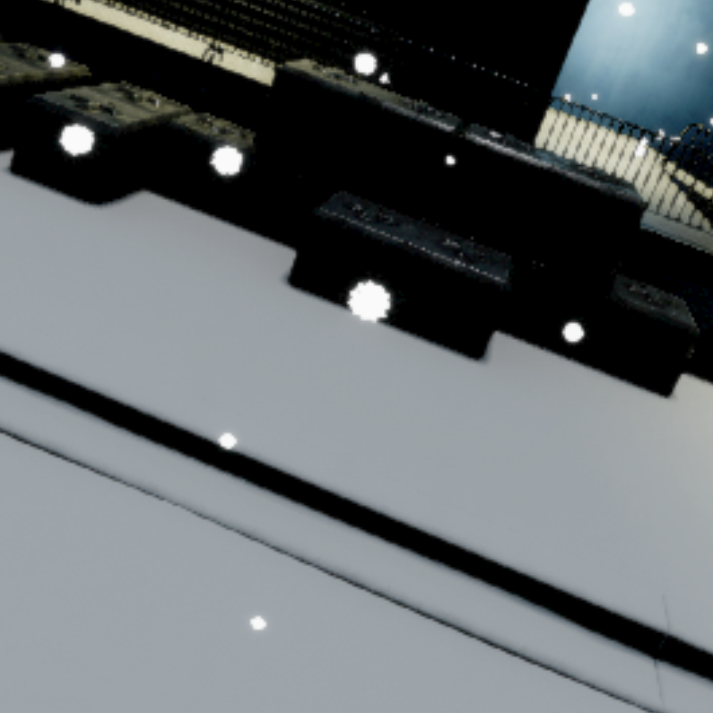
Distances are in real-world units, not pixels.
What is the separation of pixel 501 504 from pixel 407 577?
3.32ft

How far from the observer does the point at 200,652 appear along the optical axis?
456 cm

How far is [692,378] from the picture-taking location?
9.74 meters

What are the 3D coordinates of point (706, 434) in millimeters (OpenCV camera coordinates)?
(3382, 692, 8415)

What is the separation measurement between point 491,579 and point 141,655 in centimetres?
219

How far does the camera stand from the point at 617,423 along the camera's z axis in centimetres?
795

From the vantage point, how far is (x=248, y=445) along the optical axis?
5687 millimetres

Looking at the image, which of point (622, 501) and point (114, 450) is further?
point (622, 501)

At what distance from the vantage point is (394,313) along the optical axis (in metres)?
8.12

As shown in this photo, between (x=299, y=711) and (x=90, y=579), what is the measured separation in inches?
49.1

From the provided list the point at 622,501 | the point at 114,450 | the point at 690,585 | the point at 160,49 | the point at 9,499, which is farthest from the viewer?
the point at 160,49

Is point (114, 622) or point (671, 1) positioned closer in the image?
point (114, 622)

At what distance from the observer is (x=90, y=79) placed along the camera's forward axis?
9.96 metres

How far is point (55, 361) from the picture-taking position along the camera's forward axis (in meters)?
5.77

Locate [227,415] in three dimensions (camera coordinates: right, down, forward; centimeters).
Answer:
(-84, 34, 588)

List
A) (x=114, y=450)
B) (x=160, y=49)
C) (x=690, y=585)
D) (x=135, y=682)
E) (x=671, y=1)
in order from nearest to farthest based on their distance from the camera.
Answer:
(x=135, y=682) < (x=114, y=450) < (x=690, y=585) < (x=160, y=49) < (x=671, y=1)

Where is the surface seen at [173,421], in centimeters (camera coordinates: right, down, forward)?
(-115, 36, 568)

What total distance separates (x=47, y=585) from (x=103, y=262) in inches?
134

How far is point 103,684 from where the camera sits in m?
4.24

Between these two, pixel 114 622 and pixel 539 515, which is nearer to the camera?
pixel 114 622

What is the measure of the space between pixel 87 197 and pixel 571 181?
475 centimetres

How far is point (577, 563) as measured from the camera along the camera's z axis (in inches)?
225

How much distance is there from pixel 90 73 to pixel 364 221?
4248 mm
